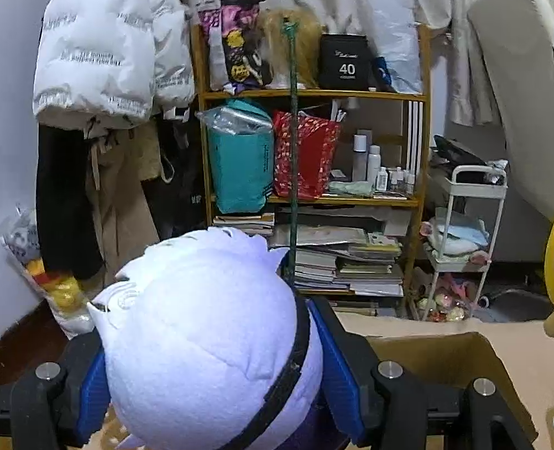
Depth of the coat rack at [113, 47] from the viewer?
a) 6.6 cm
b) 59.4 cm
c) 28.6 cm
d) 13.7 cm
b)
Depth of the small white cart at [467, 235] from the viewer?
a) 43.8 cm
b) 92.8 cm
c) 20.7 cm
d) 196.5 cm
b)
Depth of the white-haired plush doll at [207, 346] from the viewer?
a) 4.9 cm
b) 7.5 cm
b)
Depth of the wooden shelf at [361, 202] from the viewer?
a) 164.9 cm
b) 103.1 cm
b)
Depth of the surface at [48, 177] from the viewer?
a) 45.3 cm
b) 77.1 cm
b)
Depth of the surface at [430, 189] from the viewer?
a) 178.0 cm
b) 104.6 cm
b)
